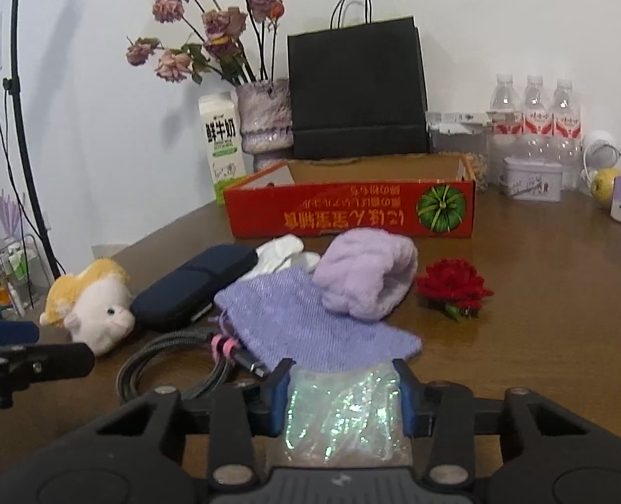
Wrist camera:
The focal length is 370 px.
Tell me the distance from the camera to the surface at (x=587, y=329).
The surface at (x=587, y=329) sits about 218 mm away.
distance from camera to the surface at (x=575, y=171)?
Roughly 571 mm from the viewpoint.
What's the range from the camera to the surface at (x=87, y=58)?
The camera is 971 mm from the surface at (x=87, y=58).
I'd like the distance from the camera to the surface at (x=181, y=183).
1005 mm, roughly.
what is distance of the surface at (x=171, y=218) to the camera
Maybe 1070 mm.
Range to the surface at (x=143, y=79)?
920 mm, roughly.
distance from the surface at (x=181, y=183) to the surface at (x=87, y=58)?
630 mm
